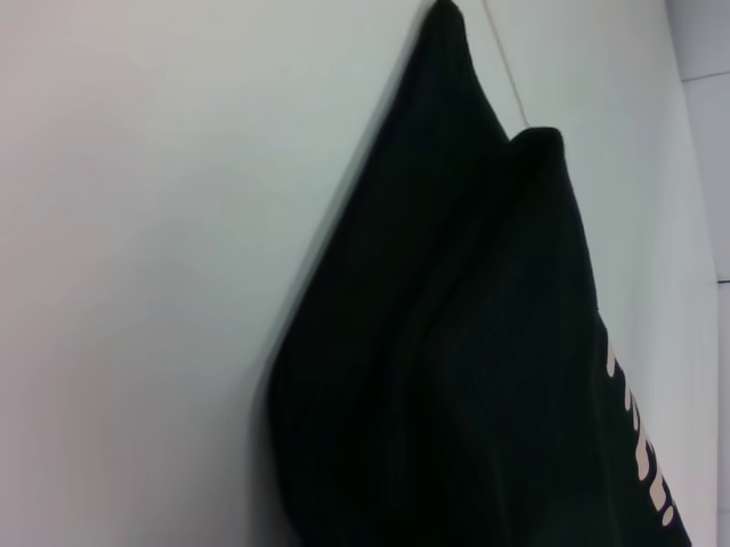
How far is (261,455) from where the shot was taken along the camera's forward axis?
0.529 ft

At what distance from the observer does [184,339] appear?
0.143 m

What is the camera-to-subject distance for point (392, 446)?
191 mm

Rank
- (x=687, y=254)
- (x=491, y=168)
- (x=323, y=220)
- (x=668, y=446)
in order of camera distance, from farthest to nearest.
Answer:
(x=687, y=254)
(x=668, y=446)
(x=491, y=168)
(x=323, y=220)

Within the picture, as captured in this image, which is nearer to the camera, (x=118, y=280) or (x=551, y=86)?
(x=118, y=280)

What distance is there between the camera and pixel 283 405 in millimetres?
167

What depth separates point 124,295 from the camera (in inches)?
5.19

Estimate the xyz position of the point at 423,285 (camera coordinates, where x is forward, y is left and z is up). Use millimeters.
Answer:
(222, -21, -2)

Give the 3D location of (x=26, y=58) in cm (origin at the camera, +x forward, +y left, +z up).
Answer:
(11.8, 5.6, 3.7)

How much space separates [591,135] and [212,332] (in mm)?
375

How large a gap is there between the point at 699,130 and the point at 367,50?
0.879 metres

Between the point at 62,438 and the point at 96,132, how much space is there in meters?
0.055

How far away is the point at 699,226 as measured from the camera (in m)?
0.965

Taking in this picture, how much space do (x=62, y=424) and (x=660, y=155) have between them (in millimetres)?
712

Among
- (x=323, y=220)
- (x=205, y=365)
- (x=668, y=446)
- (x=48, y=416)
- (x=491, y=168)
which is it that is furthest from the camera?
(x=668, y=446)

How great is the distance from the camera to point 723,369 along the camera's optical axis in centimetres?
104.0

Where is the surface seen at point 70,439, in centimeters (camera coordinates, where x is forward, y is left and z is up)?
(12.0, 4.9, -2.8)

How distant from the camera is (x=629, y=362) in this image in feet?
1.660

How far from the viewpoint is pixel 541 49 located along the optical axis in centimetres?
37.5

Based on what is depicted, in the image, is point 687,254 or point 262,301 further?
point 687,254

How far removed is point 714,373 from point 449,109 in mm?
885

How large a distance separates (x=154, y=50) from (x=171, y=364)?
6.4cm

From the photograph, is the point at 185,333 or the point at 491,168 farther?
the point at 491,168
